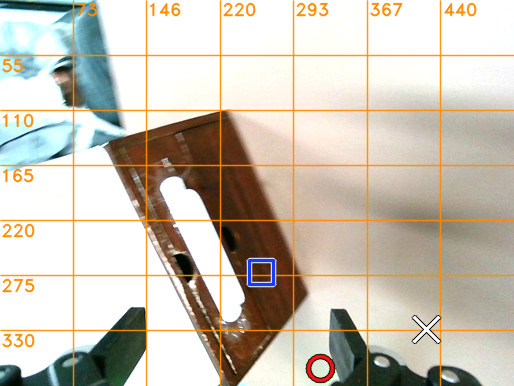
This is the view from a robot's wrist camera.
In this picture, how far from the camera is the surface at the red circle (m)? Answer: 0.657 m
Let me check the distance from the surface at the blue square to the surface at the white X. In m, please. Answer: 0.256 m
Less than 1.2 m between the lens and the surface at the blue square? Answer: yes
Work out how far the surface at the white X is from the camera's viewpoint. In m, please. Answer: 0.454 m
